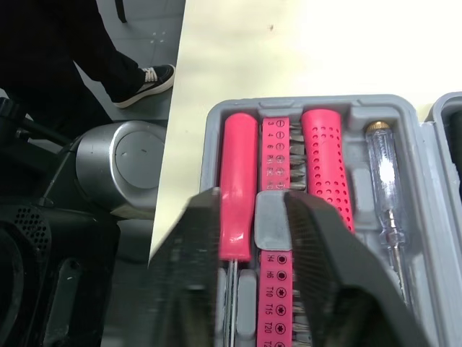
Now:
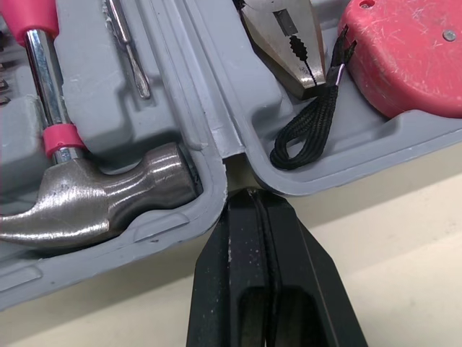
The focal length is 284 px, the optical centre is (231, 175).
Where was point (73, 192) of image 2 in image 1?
out of view
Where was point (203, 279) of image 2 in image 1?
on the gripper
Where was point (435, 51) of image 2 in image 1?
out of view
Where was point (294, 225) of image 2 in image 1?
on the gripper
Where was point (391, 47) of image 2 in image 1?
out of view
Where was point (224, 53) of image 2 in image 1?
out of view
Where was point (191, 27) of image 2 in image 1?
out of view
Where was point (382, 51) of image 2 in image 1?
out of view
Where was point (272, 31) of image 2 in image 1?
out of view
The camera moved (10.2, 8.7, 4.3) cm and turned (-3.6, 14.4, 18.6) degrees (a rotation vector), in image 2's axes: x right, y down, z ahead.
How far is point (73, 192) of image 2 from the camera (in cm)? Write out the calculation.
Match in image 1: out of view, so can't triangulate
Depth by eye ≈ 8.4 cm
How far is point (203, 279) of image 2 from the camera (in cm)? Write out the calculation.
Match in image 1: it moves with the camera, so can't triangulate
Depth by eye ≈ 6.2 cm
